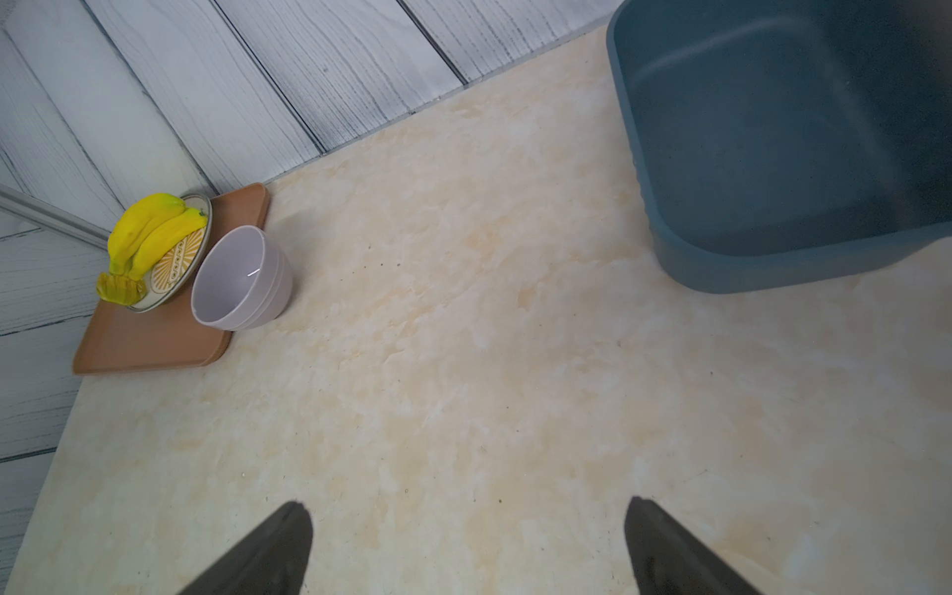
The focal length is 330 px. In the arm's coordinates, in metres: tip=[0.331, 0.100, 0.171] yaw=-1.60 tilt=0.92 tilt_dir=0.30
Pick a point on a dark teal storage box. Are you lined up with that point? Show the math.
Dark teal storage box: at (772, 129)
Going straight down, the gripper lands at: (561, 483)
Error right in the image ≈ 0.176 m
Error up in the image ≈ 0.228 m
Image right, in the arm's axes = (cos(yaw), sin(yaw)) = (cos(-1.60), sin(-1.60)) = (-0.029, -1.000)
Image up, in the arm's axes = (-sin(yaw), cos(yaw)) = (1.000, -0.029)
Move = error right × image right + error up × image up = 0.176 × (-0.029, -1.000) + 0.228 × (1.000, -0.029) = (0.223, -0.183) m
New position = tip + move = (0.331, 0.100) + (0.223, -0.183) = (0.554, -0.083) m
Length of the move = √(0.223² + (-0.183)²) = 0.288 m
Lined up (within 0.02 m)? 0.288 ≥ 0.02, so no
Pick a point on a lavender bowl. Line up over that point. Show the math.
Lavender bowl: at (238, 277)
Going straight down, the gripper lands at: (561, 483)
Error right in the image ≈ -0.368 m
Error up in the image ≈ 0.210 m
Image right, in the arm's axes = (cos(yaw), sin(yaw)) = (cos(-1.60), sin(-1.60)) = (-0.029, -1.000)
Image up, in the arm's axes = (-sin(yaw), cos(yaw)) = (1.000, -0.029)
Move = error right × image right + error up × image up = -0.368 × (-0.029, -1.000) + 0.210 × (1.000, -0.029) = (0.221, 0.362) m
New position = tip + move = (0.331, 0.100) + (0.221, 0.362) = (0.552, 0.462) m
Length of the move = √(0.221² + 0.362²) = 0.424 m
Lined up to begin with (within 0.02 m)? 0.424 ≥ 0.02, so no
